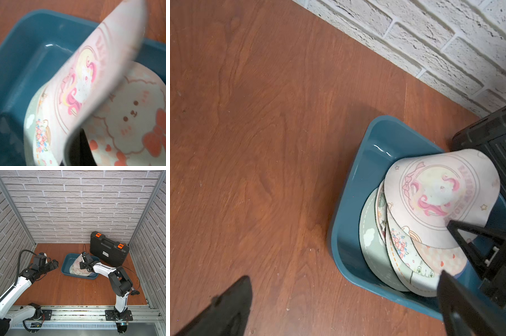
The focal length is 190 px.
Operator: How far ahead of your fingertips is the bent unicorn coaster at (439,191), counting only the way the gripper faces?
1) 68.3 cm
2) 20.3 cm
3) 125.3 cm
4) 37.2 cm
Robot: 2
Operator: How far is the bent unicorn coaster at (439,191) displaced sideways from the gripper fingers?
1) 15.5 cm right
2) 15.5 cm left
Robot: 1
